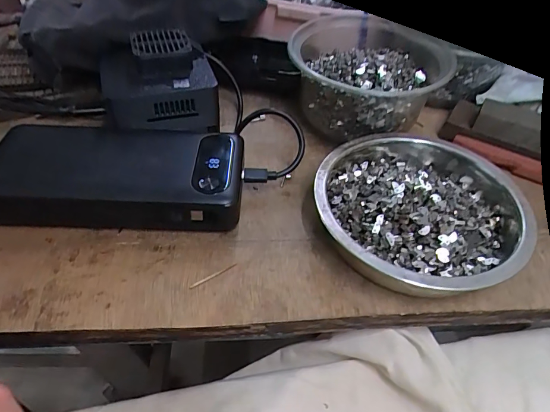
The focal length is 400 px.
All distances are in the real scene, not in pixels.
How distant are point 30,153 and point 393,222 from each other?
21.7 cm

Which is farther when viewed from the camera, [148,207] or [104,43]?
[104,43]

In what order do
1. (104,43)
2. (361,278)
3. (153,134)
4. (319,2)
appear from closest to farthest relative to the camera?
1. (361,278)
2. (153,134)
3. (104,43)
4. (319,2)

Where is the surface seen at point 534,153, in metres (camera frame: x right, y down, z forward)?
(0.189, -0.038, 0.293)

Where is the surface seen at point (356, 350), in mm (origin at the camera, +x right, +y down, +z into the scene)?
(47, 83, 227)

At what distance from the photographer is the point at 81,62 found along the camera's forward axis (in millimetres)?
313

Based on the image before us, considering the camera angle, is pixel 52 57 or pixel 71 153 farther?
pixel 52 57

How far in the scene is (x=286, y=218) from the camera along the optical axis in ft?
0.84

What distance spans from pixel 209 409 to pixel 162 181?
0.419ft

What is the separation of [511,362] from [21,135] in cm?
32.6

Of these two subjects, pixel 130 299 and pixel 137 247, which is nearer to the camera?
pixel 130 299

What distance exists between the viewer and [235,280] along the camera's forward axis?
221 mm

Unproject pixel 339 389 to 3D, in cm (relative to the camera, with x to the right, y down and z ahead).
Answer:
(3.6, 10.1, 21.7)

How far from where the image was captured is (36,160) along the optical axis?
23.9cm

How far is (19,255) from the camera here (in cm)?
22.7

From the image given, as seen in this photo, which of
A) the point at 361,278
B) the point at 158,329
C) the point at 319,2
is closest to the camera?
the point at 158,329

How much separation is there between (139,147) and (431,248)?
189mm

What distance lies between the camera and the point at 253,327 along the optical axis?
8.15 inches

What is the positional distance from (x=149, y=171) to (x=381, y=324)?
0.524ft

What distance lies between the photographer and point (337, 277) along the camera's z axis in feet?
0.74

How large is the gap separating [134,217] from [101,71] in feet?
0.46

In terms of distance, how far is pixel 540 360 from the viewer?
233 millimetres

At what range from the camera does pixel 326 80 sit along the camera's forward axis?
267mm
